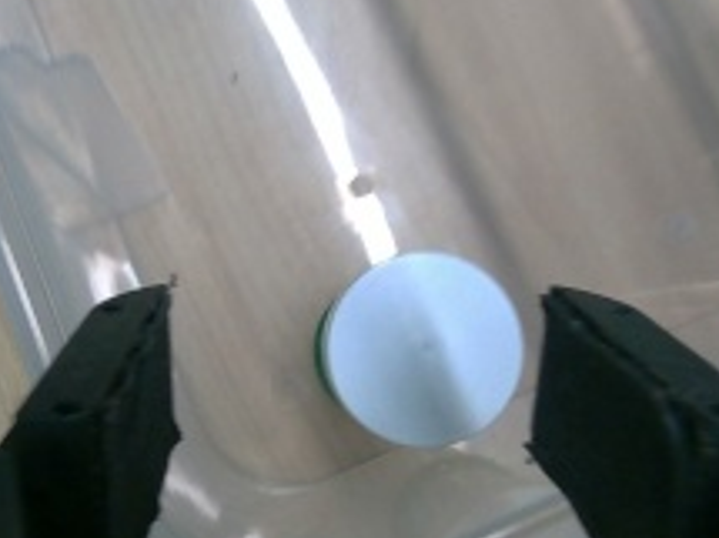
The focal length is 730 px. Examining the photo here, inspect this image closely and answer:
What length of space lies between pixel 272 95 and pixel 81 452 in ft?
0.521

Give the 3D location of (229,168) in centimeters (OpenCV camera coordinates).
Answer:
(-3.7, -2.9, 20.7)

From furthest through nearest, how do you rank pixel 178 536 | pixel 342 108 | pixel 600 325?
pixel 342 108, pixel 178 536, pixel 600 325

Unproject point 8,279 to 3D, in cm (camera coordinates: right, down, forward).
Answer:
(-9.8, 0.3, 19.6)

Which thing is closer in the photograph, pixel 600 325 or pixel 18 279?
pixel 600 325

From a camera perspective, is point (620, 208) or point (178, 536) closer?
point (178, 536)

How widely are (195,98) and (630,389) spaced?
0.162m

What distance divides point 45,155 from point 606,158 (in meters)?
0.163

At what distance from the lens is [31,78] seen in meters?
0.204

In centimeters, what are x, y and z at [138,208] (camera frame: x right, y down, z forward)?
(-6.3, -1.7, 20.2)

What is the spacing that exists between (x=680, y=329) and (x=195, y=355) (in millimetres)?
138

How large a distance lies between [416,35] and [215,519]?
5.92 inches

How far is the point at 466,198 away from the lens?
21.4cm

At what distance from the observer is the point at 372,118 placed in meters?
0.214

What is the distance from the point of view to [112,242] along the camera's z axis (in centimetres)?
20.0

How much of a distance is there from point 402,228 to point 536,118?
5.2 centimetres

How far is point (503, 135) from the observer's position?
0.218m

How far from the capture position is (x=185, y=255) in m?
0.202

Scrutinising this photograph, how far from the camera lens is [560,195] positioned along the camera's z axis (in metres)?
0.217

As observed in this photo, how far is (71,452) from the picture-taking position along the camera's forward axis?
0.068 m

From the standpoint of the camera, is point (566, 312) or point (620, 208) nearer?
point (566, 312)

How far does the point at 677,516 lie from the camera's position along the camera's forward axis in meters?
0.071

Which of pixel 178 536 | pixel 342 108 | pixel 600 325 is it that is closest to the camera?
pixel 600 325
